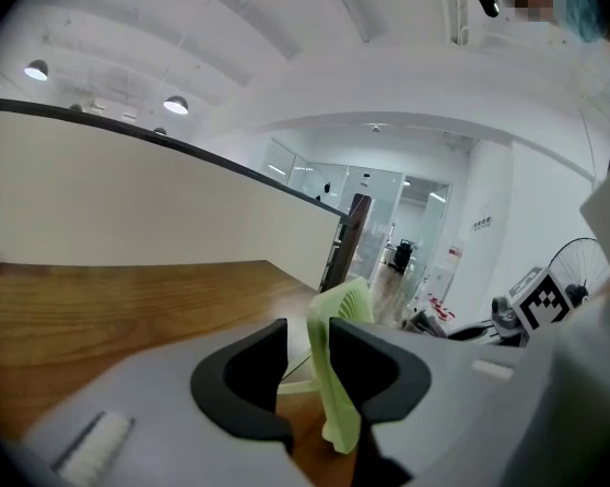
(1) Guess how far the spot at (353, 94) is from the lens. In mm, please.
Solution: 1483mm
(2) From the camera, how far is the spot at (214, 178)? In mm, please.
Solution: 361mm
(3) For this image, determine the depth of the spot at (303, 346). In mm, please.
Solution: 247mm
